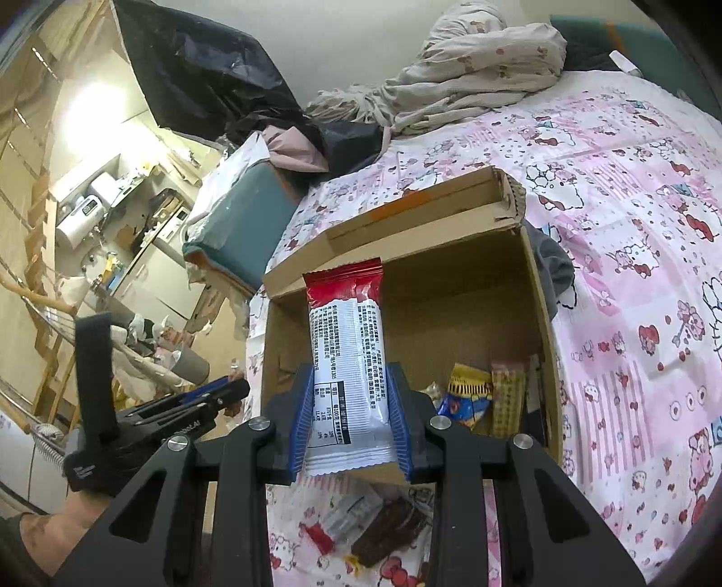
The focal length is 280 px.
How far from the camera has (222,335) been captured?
1839mm

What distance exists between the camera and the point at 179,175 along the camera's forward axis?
2.490 metres

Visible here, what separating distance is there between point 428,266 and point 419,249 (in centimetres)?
2.7

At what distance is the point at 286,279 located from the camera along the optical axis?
361 millimetres

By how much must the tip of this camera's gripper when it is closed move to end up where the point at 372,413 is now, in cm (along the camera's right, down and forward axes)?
(0.8, 0.8, -2.6)

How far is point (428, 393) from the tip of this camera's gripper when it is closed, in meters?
0.173

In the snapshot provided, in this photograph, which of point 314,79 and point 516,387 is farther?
point 314,79

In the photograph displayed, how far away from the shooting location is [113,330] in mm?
1058

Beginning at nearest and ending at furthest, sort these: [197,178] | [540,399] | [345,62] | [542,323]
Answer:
[542,323] → [540,399] → [345,62] → [197,178]

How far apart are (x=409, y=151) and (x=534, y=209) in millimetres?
512

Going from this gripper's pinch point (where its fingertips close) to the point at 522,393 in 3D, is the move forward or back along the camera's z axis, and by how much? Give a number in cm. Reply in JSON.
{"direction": "forward", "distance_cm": 7.1}

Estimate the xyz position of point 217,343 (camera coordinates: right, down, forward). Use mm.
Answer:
(-937, 306, 1807)

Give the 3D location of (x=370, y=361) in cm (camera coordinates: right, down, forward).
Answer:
(0.9, 2.6, 11.5)

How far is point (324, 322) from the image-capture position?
0.127m

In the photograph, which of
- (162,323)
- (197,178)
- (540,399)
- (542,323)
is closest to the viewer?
(542,323)

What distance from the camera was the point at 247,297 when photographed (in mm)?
665

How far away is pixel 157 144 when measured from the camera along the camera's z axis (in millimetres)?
2258

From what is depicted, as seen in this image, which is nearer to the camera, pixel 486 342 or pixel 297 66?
pixel 486 342

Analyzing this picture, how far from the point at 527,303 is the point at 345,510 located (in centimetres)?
30.2

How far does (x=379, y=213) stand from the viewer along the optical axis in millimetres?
407

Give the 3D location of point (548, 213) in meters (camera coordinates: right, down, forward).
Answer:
(0.282, -0.123, 0.305)

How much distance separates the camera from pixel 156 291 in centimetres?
217.6

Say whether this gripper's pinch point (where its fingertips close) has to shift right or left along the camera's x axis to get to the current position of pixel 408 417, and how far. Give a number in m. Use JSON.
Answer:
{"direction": "right", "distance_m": 0.018}

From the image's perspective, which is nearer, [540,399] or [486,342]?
[540,399]

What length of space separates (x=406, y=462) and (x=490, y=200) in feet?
1.172

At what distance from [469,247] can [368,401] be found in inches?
6.33

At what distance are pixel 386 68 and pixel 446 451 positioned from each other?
1.616 m
